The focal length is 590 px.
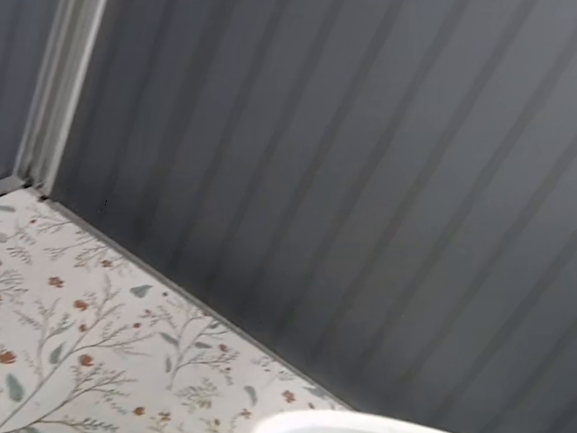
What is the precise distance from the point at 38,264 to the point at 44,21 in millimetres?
272

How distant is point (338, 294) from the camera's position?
29.44 inches

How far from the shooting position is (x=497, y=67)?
60.8 cm

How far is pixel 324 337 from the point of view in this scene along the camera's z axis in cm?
77.4

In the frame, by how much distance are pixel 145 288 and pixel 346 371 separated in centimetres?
28.0

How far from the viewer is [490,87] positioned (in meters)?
0.61

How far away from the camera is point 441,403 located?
75.1cm

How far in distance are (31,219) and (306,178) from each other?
34.1cm

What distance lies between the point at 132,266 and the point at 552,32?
534 mm

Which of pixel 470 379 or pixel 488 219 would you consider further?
pixel 470 379

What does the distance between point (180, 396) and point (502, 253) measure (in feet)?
1.25

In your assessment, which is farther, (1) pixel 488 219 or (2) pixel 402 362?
(2) pixel 402 362

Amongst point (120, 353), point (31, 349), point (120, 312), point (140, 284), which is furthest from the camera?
point (140, 284)

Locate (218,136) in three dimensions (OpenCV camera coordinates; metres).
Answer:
(-0.087, -0.093, 0.729)

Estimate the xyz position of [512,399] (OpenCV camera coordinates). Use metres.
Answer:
(0.269, 0.206, 0.720)

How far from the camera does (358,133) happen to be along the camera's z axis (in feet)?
2.21

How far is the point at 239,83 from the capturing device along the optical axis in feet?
2.29

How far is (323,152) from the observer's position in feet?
2.28

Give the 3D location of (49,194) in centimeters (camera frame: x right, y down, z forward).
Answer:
(-34.5, -2.9, 84.0)

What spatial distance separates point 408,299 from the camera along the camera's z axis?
0.72 meters

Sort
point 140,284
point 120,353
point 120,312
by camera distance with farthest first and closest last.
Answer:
point 140,284 > point 120,312 > point 120,353

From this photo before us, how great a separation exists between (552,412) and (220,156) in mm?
493

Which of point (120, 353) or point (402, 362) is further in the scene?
point (402, 362)
